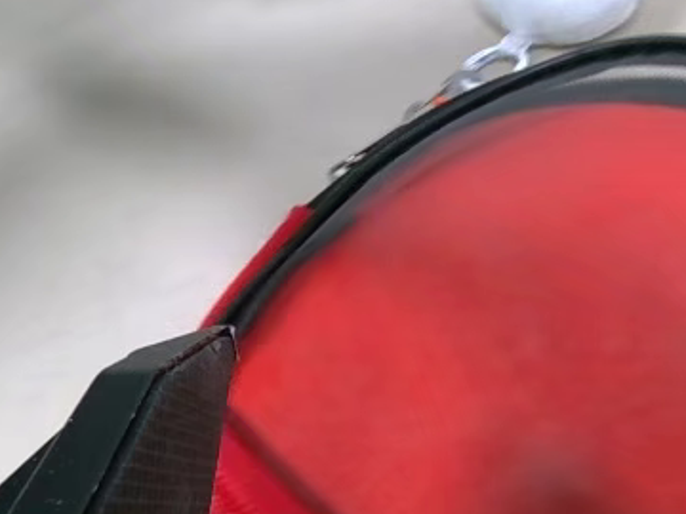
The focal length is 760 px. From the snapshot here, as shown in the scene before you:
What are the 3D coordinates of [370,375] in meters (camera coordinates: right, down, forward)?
(0.006, 0.027, 0.170)

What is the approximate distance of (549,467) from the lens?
146 millimetres

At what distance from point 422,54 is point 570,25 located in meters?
0.05

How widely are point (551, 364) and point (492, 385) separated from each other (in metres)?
0.01

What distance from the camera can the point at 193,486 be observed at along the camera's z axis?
0.09 metres

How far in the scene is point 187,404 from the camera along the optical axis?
86 millimetres

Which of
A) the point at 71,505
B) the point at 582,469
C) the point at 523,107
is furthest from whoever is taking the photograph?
the point at 523,107

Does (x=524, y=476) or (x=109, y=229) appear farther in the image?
(x=109, y=229)

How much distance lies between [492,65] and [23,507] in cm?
22.4

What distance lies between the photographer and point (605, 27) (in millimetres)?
244

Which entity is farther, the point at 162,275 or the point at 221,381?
the point at 162,275

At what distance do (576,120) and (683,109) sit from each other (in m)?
0.03

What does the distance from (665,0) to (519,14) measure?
58mm

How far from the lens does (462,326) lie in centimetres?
17.3

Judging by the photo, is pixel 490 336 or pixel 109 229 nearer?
pixel 490 336

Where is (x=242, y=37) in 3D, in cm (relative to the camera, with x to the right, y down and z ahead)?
(-3.9, -8.7, 30.3)

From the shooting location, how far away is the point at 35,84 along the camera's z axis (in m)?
0.32

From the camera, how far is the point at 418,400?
0.537ft

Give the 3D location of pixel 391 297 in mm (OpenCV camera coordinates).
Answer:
(12, 10, 183)

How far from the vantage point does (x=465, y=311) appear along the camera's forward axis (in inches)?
6.92

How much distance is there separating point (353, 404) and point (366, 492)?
0.82 inches

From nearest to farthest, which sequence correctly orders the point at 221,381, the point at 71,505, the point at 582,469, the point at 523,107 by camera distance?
the point at 71,505
the point at 221,381
the point at 582,469
the point at 523,107

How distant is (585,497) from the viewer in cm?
14.0
